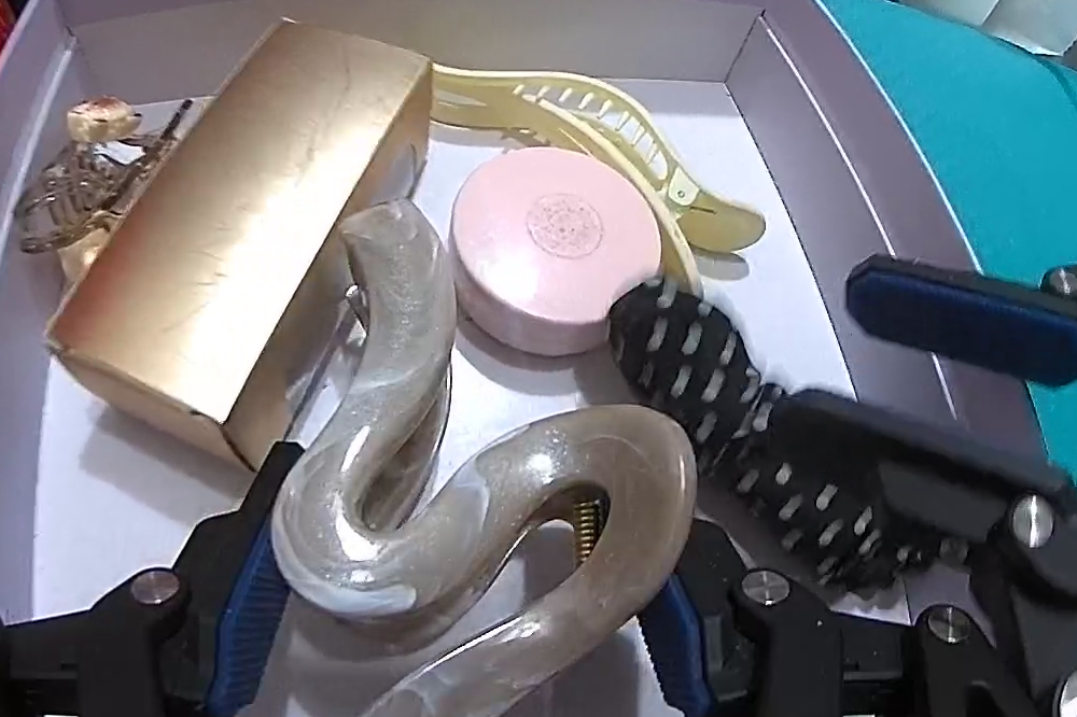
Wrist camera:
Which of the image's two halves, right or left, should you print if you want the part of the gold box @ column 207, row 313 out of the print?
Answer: right
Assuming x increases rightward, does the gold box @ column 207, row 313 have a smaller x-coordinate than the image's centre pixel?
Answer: yes
